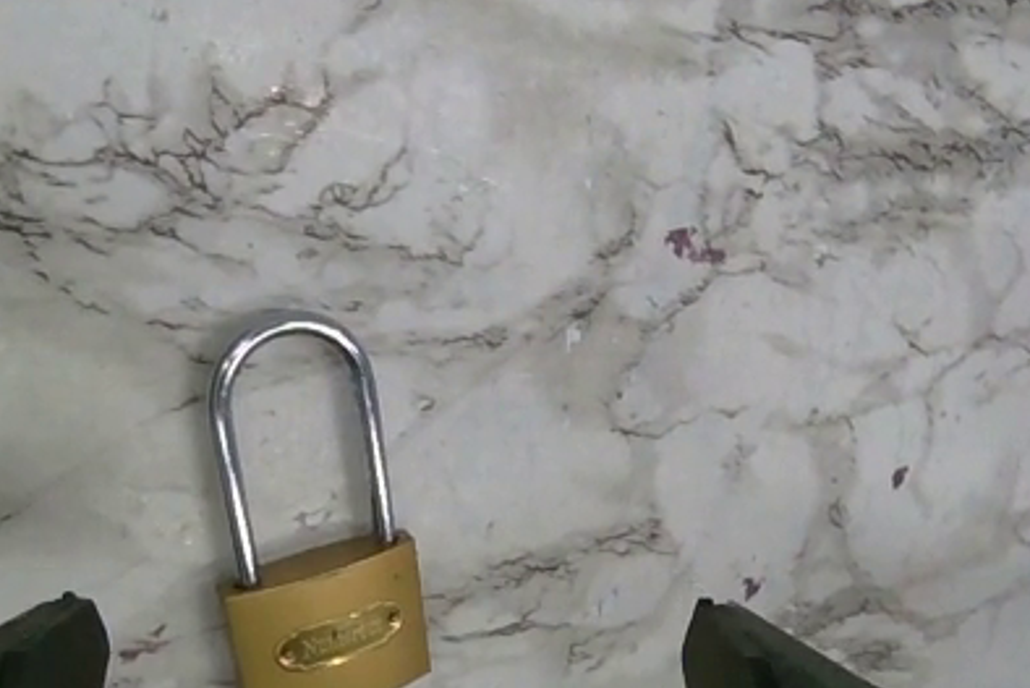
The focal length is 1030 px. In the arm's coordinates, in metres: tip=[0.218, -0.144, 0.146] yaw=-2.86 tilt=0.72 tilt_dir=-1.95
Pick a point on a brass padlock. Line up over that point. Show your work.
Brass padlock: at (322, 621)
Where the gripper would land: (164, 422)
Gap right in the picture ~ 0.035 m
Gap up in the picture ~ -0.057 m
Picture right, in the arm's axes = (cos(yaw), sin(yaw)) = (cos(-2.86), sin(-2.86)) = (-0.961, -0.278)
Picture up, in the arm's axes = (-sin(yaw), cos(yaw)) = (0.278, -0.961)
Move = gap right * picture right + gap up * picture up = 0.035 * (-0.961, -0.278) + (-0.057) * (0.278, -0.961) = (-0.049, 0.045) m
Goal = tip + move = (0.218, -0.144) + (-0.049, 0.045) = (0.169, -0.099) m
Distance to move = sqrt((-0.049)**2 + 0.045**2) = 0.067 m
Lined up before the move (within 0.02 m)? 0.067 >= 0.02, so no
